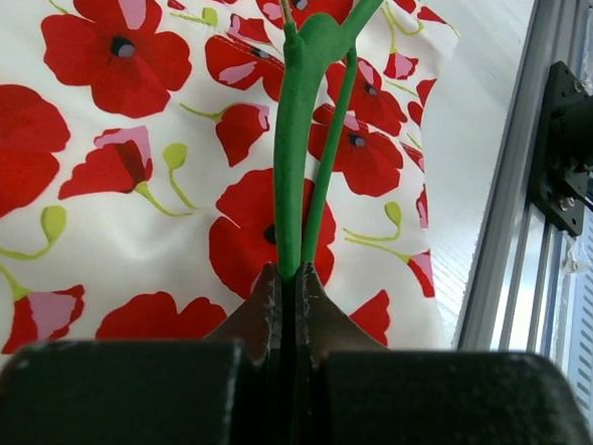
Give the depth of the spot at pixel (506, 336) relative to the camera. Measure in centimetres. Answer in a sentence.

The distance from the camera to the spot at pixel (506, 336) is 26.2 cm.

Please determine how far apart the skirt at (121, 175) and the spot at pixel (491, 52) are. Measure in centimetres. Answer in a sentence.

As the crow flies, the skirt at (121, 175) to the spot at pixel (491, 52) is 35.6 cm.

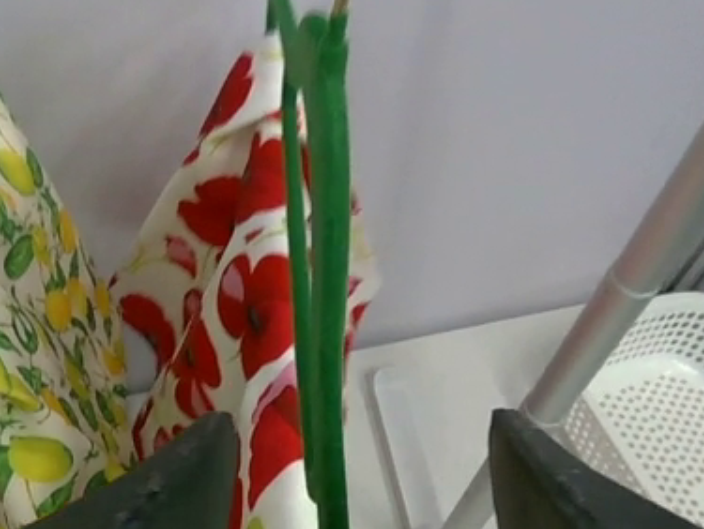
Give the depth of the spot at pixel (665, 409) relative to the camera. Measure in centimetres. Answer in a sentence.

The distance from the camera to the spot at pixel (665, 409) is 68.4 cm.

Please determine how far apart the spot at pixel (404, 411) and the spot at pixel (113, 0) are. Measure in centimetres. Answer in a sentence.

As the crow flies, the spot at pixel (404, 411) to the spot at pixel (113, 0) is 40.4 cm.

